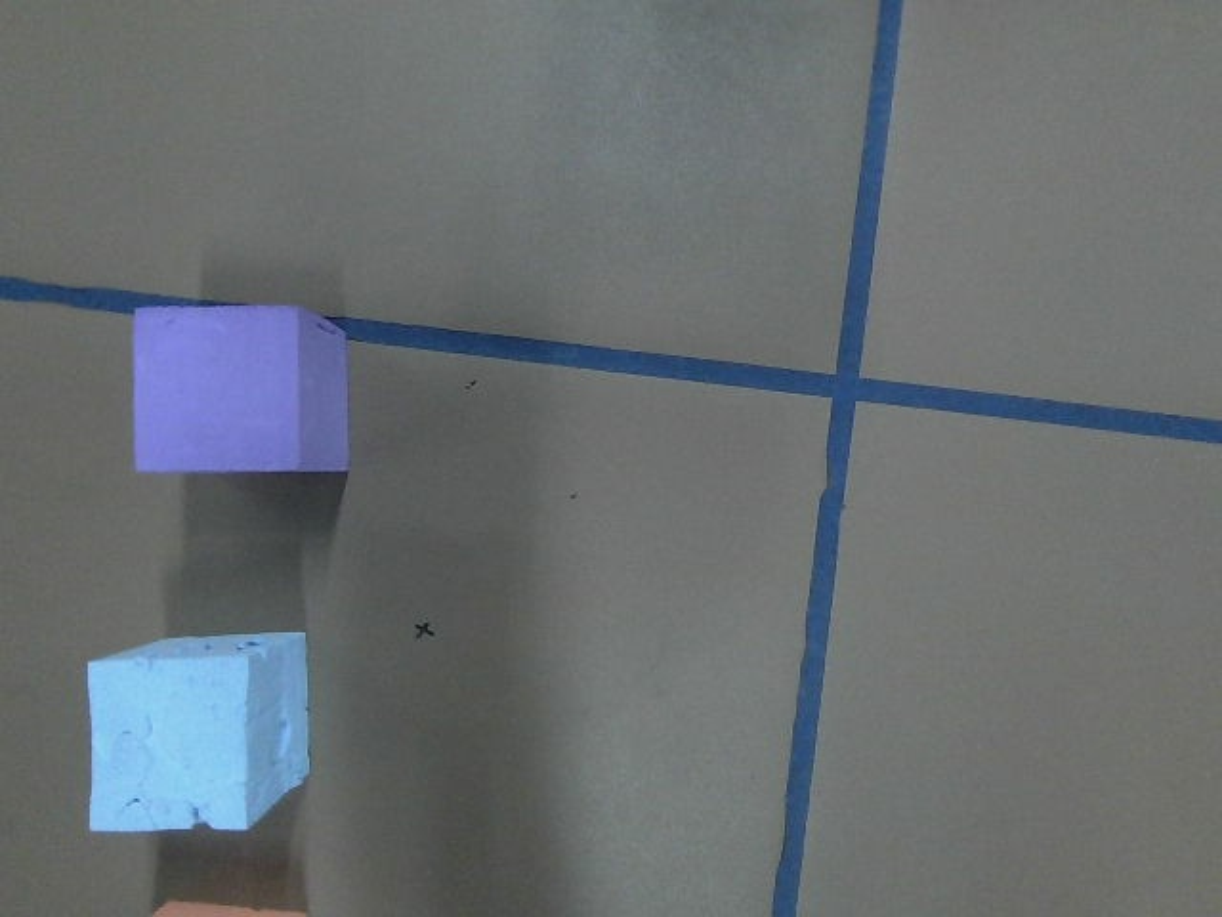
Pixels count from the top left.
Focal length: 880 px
Question: Tell me if the purple block located at (241, 386) would slide into a 11 centimetres opening without touching the sides. Yes or no?
Answer: yes

Question: How far is it from the blue block located at (197, 734) over to the purple block located at (241, 386)? A rough figure will do. Spell it out.
Answer: twelve centimetres

Question: Please report the distance between the lens and the blue block located at (197, 734). A rough figure will do. Spell it out.
Answer: thirty-one centimetres

